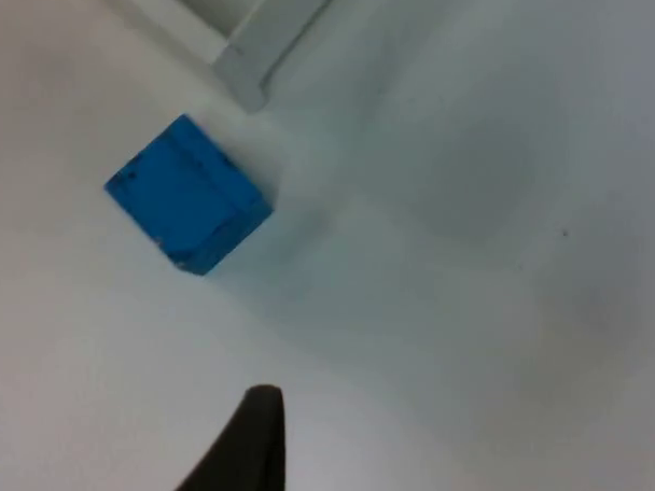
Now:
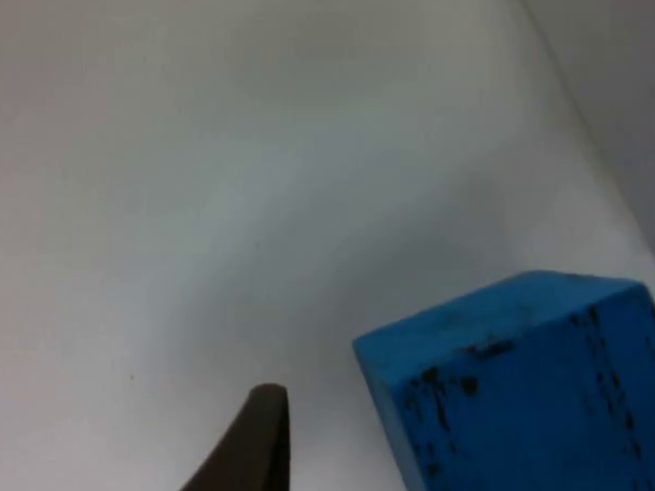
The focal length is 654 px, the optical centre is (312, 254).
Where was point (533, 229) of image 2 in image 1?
[203, 126]
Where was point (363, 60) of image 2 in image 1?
[96, 84]
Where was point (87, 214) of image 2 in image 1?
out of view
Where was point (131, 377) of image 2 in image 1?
[41, 262]
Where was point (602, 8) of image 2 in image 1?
[198, 16]
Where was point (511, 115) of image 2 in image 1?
[173, 80]
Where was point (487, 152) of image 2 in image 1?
[168, 101]
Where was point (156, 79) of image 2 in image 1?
[7, 130]
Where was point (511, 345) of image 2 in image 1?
[141, 156]
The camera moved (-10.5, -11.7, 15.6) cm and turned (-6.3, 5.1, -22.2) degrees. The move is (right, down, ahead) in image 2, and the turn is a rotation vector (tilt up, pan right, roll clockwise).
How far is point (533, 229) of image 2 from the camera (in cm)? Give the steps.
Same point in image 1: (203, 126)
Lens distortion: small
With the camera's turn undone = (203, 126) rotated by (6.3, -5.1, 22.2) degrees = (213, 3)
Parallax in x = 213 - 533 = -320 px
Pixels from centre = 213 - 312 = -99 px
Depth = (focal length · move right - pixels from centre · move ahead) / parallax = (654 · (-10.5) - (-99) · 15.6) / (-320) = (-6867 - (-1544.4)) / (-320) = -5322.6 / (-320) = 16.6 cm
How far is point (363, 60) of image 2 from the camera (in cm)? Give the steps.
Same point in image 1: (96, 84)
Lens distortion: small
With the camera's turn undone = (96, 84) rotated by (6.3, -5.1, 22.2) degrees = (122, -87)
Parallax in x = 122 - 363 = -241 px
Pixels from centre = 122 - 312 = -190 px
Depth = (focal length · move right - pixels from centre · move ahead) / parallax = (654 · (-10.5) - (-190) · 15.6) / (-241) = (-6867 - (-2964)) / (-241) = -3903 / (-241) = 16.2 cm
